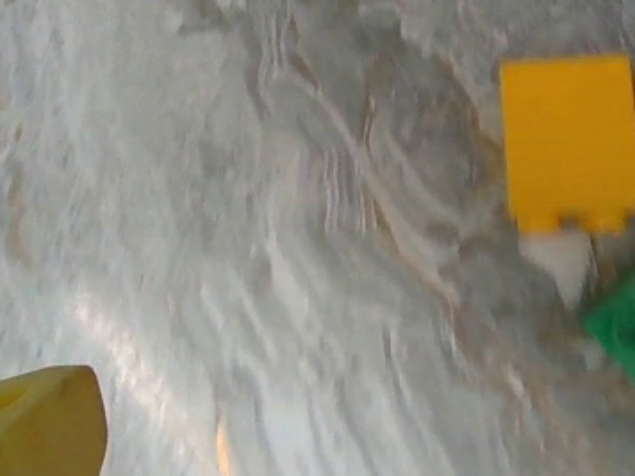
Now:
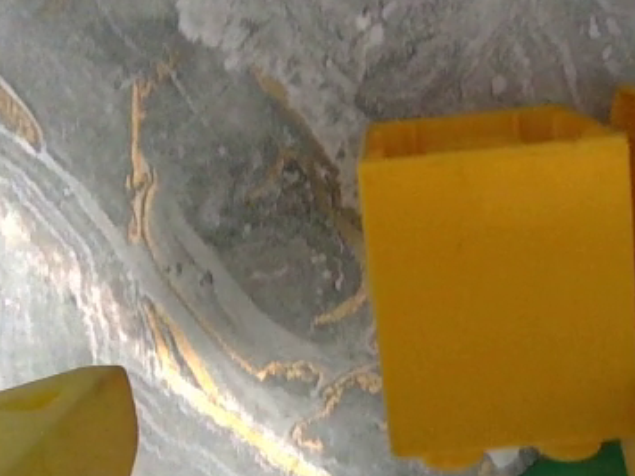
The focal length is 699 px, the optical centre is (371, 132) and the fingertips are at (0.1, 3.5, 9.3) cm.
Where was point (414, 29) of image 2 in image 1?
[524, 38]
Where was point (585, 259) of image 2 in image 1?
[609, 113]
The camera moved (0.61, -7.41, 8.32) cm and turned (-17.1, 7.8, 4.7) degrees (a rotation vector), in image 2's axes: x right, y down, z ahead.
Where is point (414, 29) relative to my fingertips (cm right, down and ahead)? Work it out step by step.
In image 1: (524, 38)
Lens distortion: small
With the camera's turn undone = (524, 38) rotated by (17.1, -7.8, -4.7) degrees = (418, -196)
Parallax in y = -196 - 29 = -225 px
Pixels from centre = -196 - 132 = -328 px
Depth = (focal length * move down - pixels from centre * move ahead) / parallax = (699 * (-7.41) - (-328) * 8.32) / (-225) = (-5179.59 - (-2728.96)) / (-225) = -2450.63 / (-225) = 10.9 cm
Right of the camera = (x - centre x) * depth / focal length = (414 - 371) * 10.9 / 699 = 0.7 cm
Down from the camera = (y - centre y) * depth / focal length = (29 - 132) * 10.9 / 699 = -1.6 cm
From the fingertips = (right, down, depth) - fingertips = (0.7, -1.6, 10.9) - (0.1, 3.5, 9.3) = (0.6, -5.1, 1.6) cm
If I closed now, would that point be between the fingertips? no
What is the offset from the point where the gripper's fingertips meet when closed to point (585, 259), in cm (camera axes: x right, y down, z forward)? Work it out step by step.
In image 1: (609, 113)
Lens distortion: small
With the camera's turn undone = (609, 113) rotated by (17.1, -7.8, -4.7) degrees = (506, -116)
Parallax in y = -116 - 259 = -375 px
Pixels from centre = -116 - 132 = -248 px
Depth = (focal length * move down - pixels from centre * move ahead) / parallax = (699 * (-7.41) - (-248) * 8.32) / (-375) = (-5179.59 - (-2063.36)) / (-375) = -3116.23 / (-375) = 8.3 cm
Right of the camera = (x - centre x) * depth / focal length = (585 - 371) * 8.3 / 699 = 2.5 cm
Down from the camera = (y - centre y) * depth / focal length = (259 - 132) * 8.3 / 699 = 1.5 cm
From the fingertips = (right, down, depth) - fingertips = (2.5, 1.5, 8.3) - (0.1, 3.5, 9.3) = (2.4, -2.0, -1.0) cm
If I closed now, would that point be between the fingertips? no
